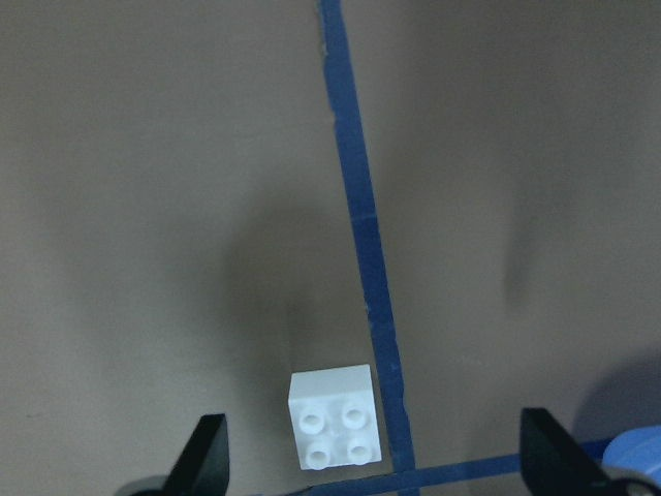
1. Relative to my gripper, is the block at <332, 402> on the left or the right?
Left, I think.
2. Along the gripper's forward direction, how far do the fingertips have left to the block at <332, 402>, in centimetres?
About 2 centimetres.
